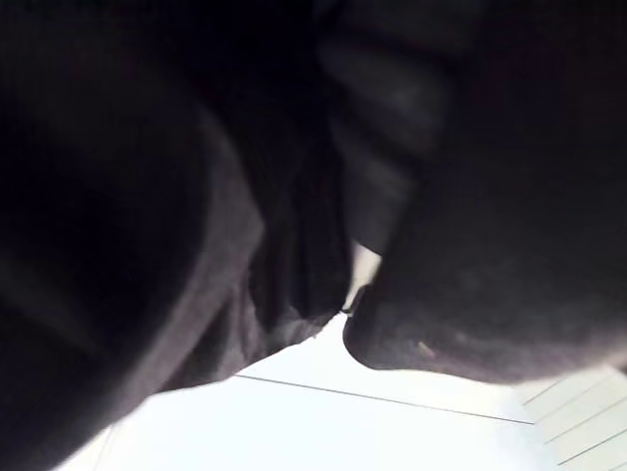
> depth of the spot at pixel (466, 222)
[cm] Roughly is fine.
about 5 centimeters
> distance from camera to the spot at pixel (166, 165), in cm? Roughly is fine.
about 5 centimeters
> distance camera the spot at pixel (82, 144)
[cm] Roughly is fine.
about 5 centimeters
> What depth does the camera see the spot at pixel (429, 330) at, in cm? Roughly is fine.
about 6 centimeters
> Could you check if the spot at pixel (456, 34) is closer to the camera than 2.4 centimeters? Reply YES or NO.
NO
> Estimate how far from the lens the spot at pixel (44, 44) is. [cm] Roughly is fine.
about 5 centimeters
> What's the z-distance of the spot at pixel (449, 149) from the camera, in cm? Roughly is fine.
about 5 centimeters
> Distance from the spot at pixel (466, 222) to the spot at pixel (456, 34), in cm? Roughly is fine.
about 3 centimeters
